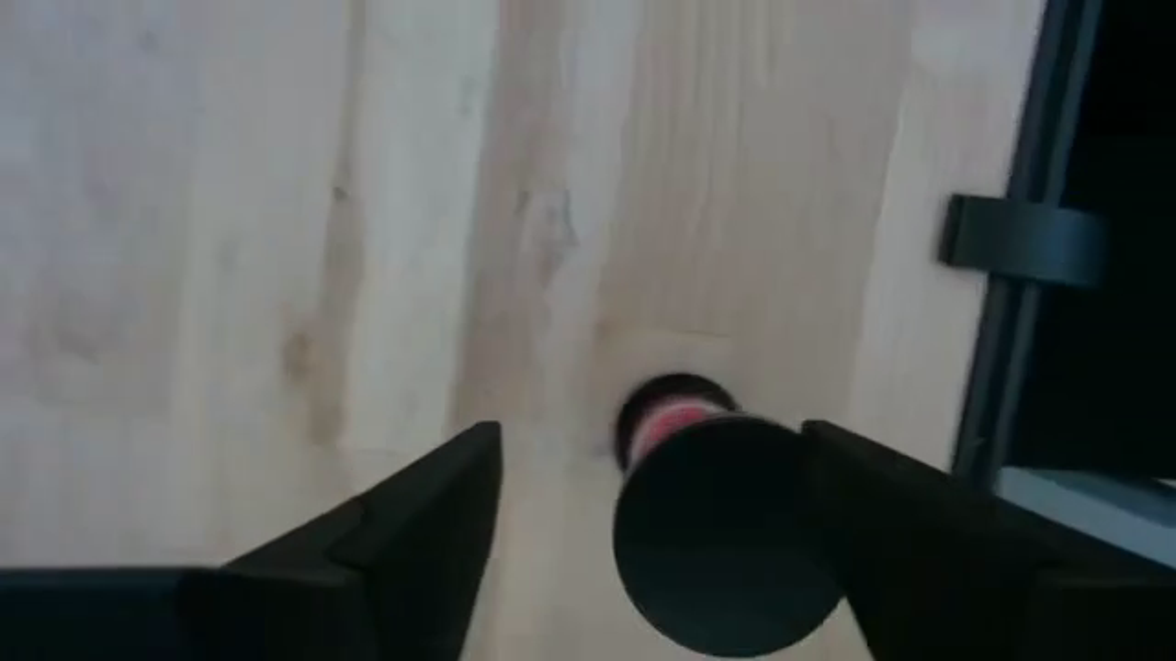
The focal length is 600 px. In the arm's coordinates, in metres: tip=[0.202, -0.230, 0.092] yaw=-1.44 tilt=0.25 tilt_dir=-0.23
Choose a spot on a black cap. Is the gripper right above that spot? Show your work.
Black cap: at (723, 537)
Going straight down, the gripper lands at: (647, 440)
Error right in the picture ≈ 0.013 m
Error up in the picture ≈ -0.017 m
Picture right, in the arm's axes = (cos(yaw), sin(yaw)) = (cos(-1.44), sin(-1.44)) = (0.130, -0.991)
Picture up, in the arm's axes = (-sin(yaw), cos(yaw)) = (0.991, 0.130)
Move = error right × picture right + error up × picture up = 0.013 × (0.130, -0.991) + (-0.017) × (0.991, 0.130) = (-0.015, -0.015) m
Goal = tip + move = (0.202, -0.230) + (-0.015, -0.015) = (0.187, -0.245) m
Length of the move = √((-0.015)² + (-0.015)²) = 0.021 m
Lined up (within 0.02 m)? 0.021 ≥ 0.02, so no
